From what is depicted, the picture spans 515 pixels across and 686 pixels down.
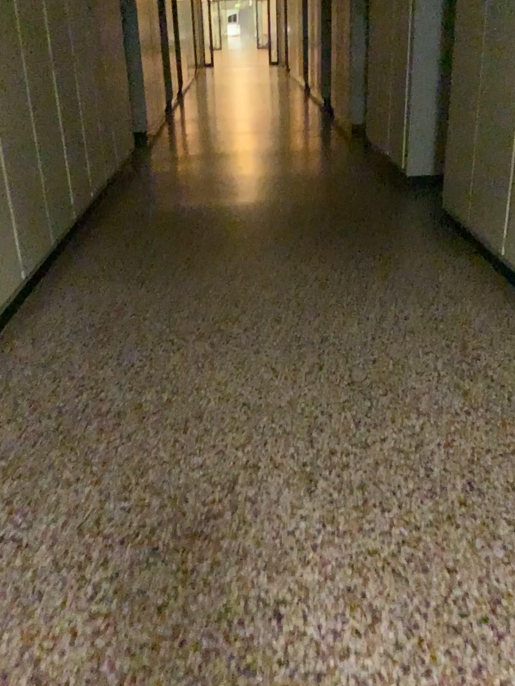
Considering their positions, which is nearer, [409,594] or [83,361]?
[409,594]

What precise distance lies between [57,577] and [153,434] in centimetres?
74

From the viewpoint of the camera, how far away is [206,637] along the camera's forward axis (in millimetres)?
1755

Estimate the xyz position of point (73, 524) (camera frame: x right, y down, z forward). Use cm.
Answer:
(-55, 54, 217)

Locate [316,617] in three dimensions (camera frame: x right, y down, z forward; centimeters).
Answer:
(15, 68, 179)

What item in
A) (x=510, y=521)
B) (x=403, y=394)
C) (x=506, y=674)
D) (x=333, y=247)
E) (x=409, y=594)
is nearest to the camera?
(x=506, y=674)

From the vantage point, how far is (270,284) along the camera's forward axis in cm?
399

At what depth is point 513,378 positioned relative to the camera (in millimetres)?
2866

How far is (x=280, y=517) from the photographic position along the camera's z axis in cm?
215

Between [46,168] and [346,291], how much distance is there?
192cm

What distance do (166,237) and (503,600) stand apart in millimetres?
3613

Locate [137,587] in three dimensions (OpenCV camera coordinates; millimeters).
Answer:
(-319, 647, 1917)

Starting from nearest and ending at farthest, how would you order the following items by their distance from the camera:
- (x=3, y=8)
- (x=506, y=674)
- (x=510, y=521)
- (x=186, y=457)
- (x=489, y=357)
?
(x=506, y=674) < (x=510, y=521) < (x=186, y=457) < (x=489, y=357) < (x=3, y=8)

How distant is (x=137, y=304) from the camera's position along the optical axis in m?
3.79

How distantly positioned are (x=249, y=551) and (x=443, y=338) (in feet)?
5.31

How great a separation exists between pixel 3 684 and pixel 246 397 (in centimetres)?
141

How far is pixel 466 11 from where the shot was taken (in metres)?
4.13

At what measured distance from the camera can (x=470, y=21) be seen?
407 centimetres

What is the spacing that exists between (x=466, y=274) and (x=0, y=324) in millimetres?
2525

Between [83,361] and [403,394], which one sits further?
[83,361]

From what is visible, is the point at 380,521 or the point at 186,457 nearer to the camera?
the point at 380,521

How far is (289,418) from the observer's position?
8.83 feet

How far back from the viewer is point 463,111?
14.0 ft
